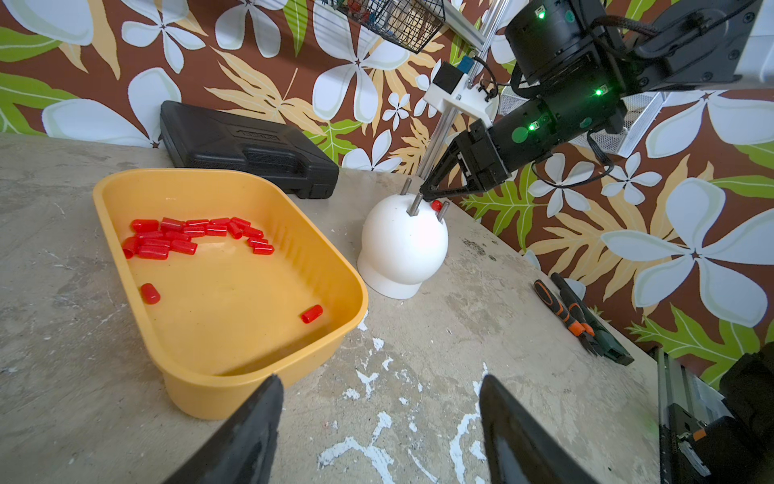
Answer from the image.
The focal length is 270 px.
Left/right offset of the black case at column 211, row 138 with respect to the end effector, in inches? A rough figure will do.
For the black case at column 211, row 138: 9 inches to the left.
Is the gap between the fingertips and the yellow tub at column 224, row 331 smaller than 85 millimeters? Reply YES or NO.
NO
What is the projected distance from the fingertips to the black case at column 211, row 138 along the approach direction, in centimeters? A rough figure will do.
Approx. 33 centimeters.
